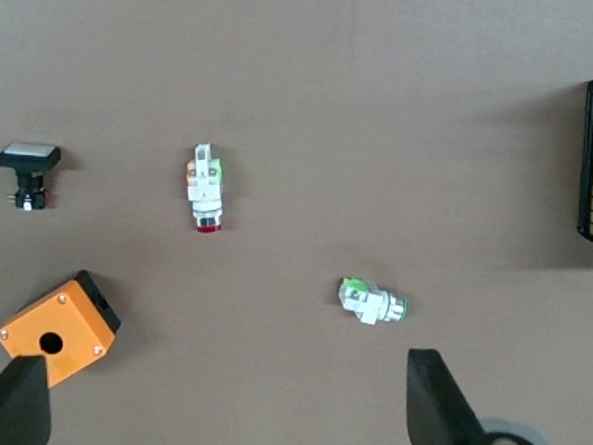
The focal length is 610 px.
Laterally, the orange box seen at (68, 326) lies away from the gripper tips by 17 centimeters left.
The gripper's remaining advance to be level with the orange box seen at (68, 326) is 37 centimeters.
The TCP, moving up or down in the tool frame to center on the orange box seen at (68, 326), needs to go 14 centimeters down.
